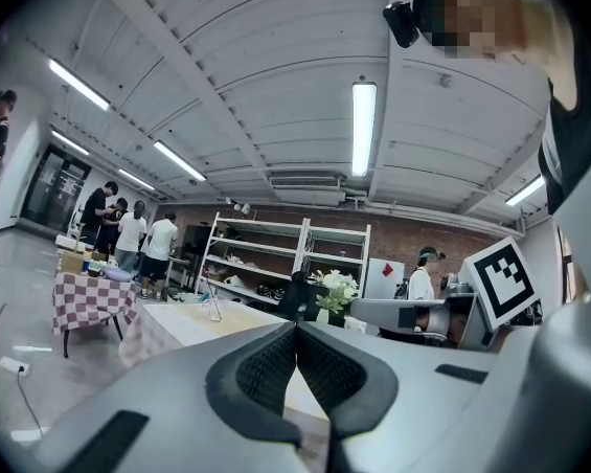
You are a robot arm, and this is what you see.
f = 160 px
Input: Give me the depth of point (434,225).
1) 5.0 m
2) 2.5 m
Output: 2)
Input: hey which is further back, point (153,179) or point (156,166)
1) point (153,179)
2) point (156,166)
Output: 1)
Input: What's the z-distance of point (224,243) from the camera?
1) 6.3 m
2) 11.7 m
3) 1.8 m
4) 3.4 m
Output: 4)
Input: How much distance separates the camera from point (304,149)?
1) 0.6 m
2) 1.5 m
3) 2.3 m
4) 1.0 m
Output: 3)
